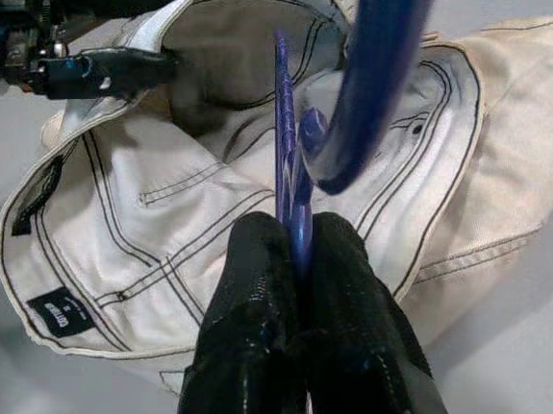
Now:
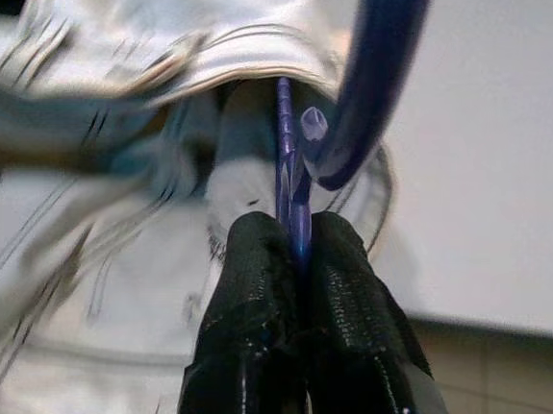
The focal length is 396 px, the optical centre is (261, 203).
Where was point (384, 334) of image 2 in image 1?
on the gripper
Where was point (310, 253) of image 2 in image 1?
on the gripper
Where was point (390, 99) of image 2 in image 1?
on the gripper
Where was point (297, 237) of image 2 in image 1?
on the gripper
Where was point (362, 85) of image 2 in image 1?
on the gripper
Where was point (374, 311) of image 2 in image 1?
on the gripper
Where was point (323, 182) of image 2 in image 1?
on the gripper
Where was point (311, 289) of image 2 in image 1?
on the gripper
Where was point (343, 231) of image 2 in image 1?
on the gripper
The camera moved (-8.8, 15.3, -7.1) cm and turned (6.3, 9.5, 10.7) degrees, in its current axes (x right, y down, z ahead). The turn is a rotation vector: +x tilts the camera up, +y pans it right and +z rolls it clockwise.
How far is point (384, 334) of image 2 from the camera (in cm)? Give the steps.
Match in image 1: it moves with the camera, so can't triangulate
Depth by eye ≈ 5.8 cm
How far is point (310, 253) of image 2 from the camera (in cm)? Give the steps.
Match in image 1: it moves with the camera, so can't triangulate
Depth by eye ≈ 7.9 cm
